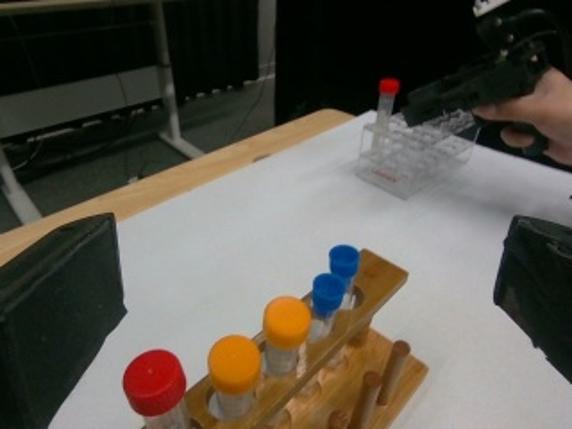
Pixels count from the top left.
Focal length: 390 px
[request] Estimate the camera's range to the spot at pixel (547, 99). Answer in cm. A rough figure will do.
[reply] 36
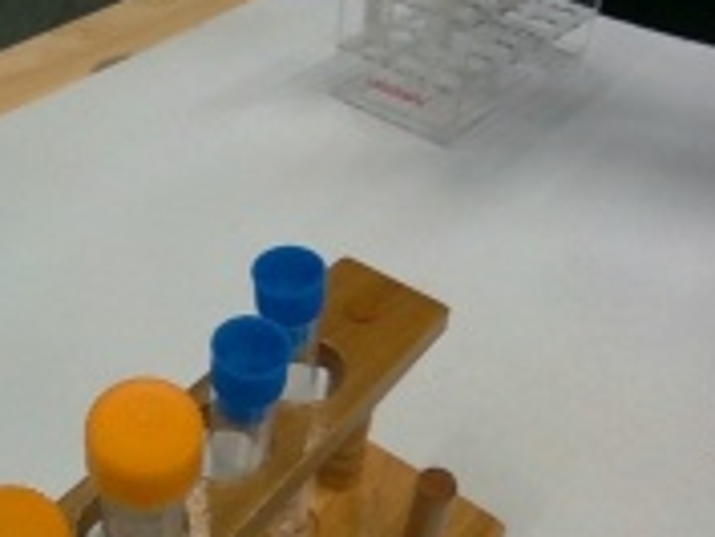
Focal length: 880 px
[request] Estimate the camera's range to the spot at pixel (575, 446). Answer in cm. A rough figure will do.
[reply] 32
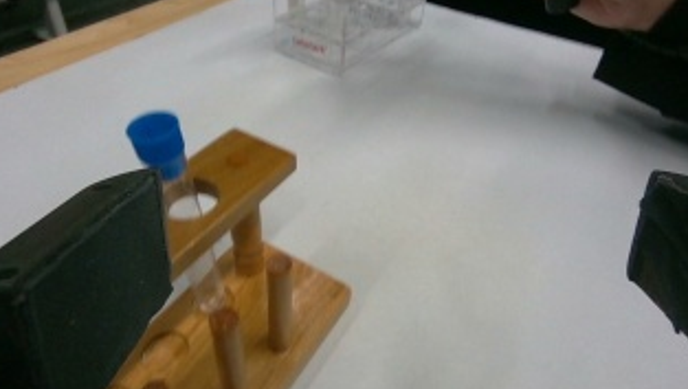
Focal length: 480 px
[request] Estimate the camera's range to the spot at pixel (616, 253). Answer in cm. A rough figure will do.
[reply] 29
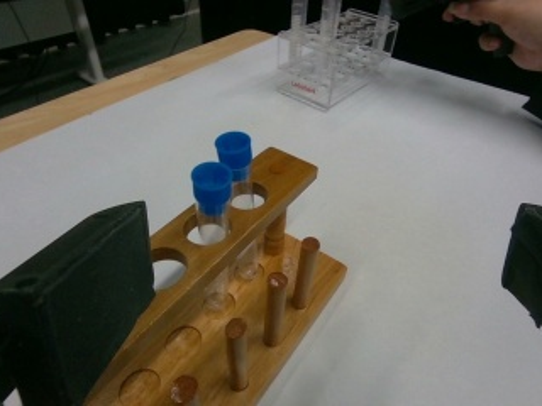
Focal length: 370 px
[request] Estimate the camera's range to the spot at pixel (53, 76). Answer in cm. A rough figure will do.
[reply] 181
